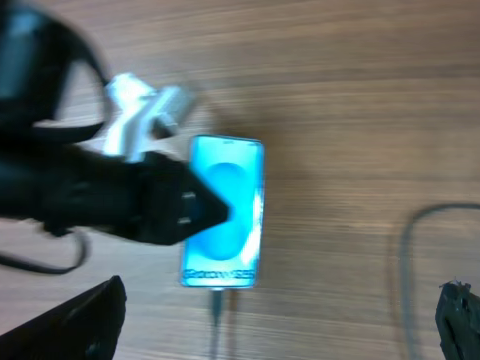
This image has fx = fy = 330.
How far is the phone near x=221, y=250 in front of your fingers, counting only the gripper's forward direction? Report lengths in m. A rough figure will do. Use a full sentence. Only counting the approach direction, the phone is forward of the fingertip plane by 0.18 m.
Tell me whether the phone sits left of the fingers. (Y/N) Y
